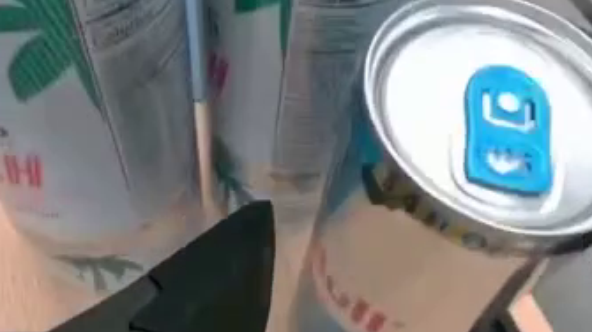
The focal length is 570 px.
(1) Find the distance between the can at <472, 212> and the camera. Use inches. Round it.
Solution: 3 inches
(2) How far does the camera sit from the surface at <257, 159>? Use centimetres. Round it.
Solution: 17 centimetres
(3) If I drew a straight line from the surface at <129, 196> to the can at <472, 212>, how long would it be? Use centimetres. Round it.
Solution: 10 centimetres
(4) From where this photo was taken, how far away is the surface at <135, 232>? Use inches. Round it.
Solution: 7 inches
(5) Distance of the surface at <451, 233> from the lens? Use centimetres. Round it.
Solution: 9 centimetres
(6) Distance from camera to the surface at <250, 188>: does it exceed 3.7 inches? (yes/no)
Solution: yes
